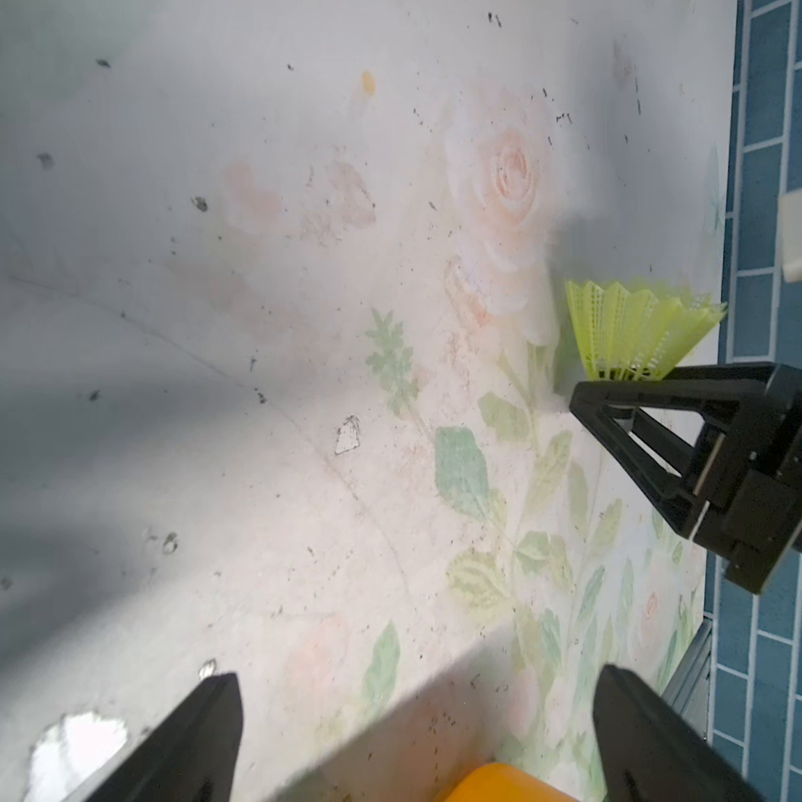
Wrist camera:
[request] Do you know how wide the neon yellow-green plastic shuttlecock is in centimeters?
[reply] 4 cm
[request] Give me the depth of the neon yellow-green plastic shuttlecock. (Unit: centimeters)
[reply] 21 cm
